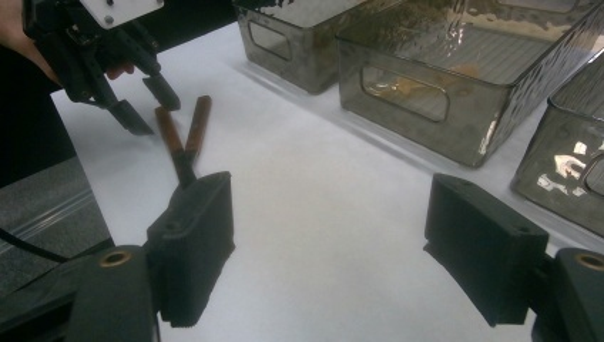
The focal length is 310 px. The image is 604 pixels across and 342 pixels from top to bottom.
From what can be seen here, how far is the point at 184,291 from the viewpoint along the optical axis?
6.8 cm

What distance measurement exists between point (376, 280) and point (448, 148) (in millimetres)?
125

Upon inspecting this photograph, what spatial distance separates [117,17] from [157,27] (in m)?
0.99

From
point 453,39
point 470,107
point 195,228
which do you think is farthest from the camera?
point 453,39

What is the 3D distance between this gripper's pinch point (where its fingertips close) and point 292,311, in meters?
0.11

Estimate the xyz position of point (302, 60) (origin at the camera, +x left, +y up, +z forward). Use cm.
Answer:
(-0.1, 11.7, 32.8)

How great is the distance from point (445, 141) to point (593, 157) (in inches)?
3.60

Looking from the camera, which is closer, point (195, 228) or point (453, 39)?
point (195, 228)

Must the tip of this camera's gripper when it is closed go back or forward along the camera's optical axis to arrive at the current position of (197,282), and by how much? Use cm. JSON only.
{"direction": "back", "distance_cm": 4.1}

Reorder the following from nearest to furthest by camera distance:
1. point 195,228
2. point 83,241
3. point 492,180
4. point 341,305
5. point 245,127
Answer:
point 195,228 < point 341,305 < point 492,180 < point 245,127 < point 83,241

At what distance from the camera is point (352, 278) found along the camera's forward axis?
0.20m

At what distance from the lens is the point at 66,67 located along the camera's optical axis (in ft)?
0.82

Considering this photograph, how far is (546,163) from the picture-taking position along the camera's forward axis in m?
0.20

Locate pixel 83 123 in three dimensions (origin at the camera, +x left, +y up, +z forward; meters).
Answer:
(0.266, 0.058, 0.374)

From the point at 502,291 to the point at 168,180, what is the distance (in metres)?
0.27

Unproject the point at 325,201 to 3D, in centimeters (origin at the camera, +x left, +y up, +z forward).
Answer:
(-1.9, -2.4, 24.5)

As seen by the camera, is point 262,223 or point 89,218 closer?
point 262,223

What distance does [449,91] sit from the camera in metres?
0.22

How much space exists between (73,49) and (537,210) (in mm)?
378

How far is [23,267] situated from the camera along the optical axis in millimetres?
1028

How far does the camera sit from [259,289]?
201 mm

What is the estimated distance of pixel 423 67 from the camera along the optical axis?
0.22 m

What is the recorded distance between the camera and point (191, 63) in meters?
0.45

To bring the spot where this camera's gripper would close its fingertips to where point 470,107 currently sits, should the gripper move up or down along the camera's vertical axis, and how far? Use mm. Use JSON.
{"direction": "up", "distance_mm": 51}

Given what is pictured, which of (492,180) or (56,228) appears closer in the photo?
(492,180)

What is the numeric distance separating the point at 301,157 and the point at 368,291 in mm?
134

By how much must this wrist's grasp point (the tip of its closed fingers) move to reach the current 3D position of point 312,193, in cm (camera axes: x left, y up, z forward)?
(0.0, -1.1, 14.0)
